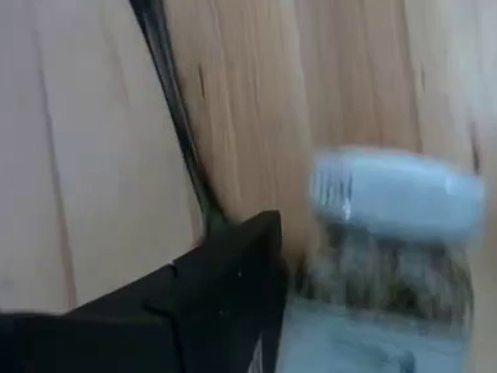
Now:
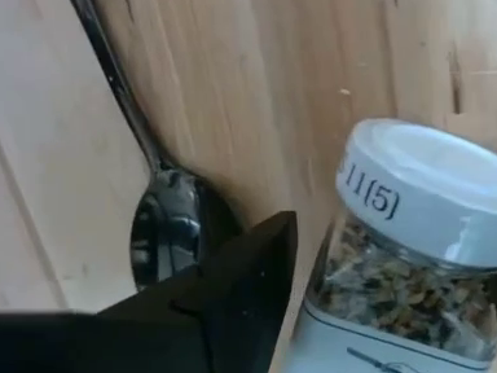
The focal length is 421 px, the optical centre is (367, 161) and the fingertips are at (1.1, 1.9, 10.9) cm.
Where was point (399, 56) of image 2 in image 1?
[426, 124]
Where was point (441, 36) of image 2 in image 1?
[462, 108]
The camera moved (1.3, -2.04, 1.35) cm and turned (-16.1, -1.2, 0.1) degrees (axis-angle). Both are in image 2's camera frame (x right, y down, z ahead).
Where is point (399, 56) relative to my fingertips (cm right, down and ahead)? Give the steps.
Same point in image 1: (426, 124)
Lens distortion: small
Corrected for the turn = (426, 124) rotated by (16.1, 1.2, -0.1) degrees = (439, -2)
Shift in y = -2 - 56 = -58 px
Pixels from centre = -2 - 161 = -163 px
Depth = (focal length * move down - pixels from centre * move ahead) / shift = (421 * (-2.04) - (-163) * 1.35) / (-58) = (-858.84 - (-220.05)) / (-58) = -638.79 / (-58) = 11.0 cm
Right of the camera = (x - centre x) * depth / focal length = (399 - 367) * 11.0 / 421 = 0.8 cm
Down from the camera = (y - centre y) * depth / focal length = (56 - 161) * 11.0 / 421 = -2.7 cm
From the fingertips = (right, down, depth) - fingertips = (0.8, -2.7, 11.0) - (1.1, 1.9, 10.9) = (-0.3, -4.6, 0.1) cm
Between the fingers? no
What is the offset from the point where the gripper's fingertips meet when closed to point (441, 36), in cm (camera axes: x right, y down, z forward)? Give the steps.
Same point in image 1: (462, 108)
Lens distortion: small
Corrected for the turn = (462, 108) rotated by (16.1, 1.2, -0.1) degrees = (479, -21)
Shift in y = -21 - 36 = -57 px
Pixels from centre = -21 - 161 = -182 px
Depth = (focal length * move down - pixels from centre * move ahead) / shift = (421 * (-2.04) - (-182) * 1.35) / (-57) = (-858.84 - (-245.7)) / (-57) = -613.14 / (-57) = 10.8 cm
Right of the camera = (x - centre x) * depth / focal length = (441 - 367) * 10.8 / 421 = 1.9 cm
Down from the camera = (y - centre y) * depth / focal length = (36 - 161) * 10.8 / 421 = -3.2 cm
From the fingertips = (right, down, depth) - fingertips = (1.9, -3.2, 10.8) - (1.1, 1.9, 10.9) = (0.8, -5.1, -0.1) cm
Between the fingers? no
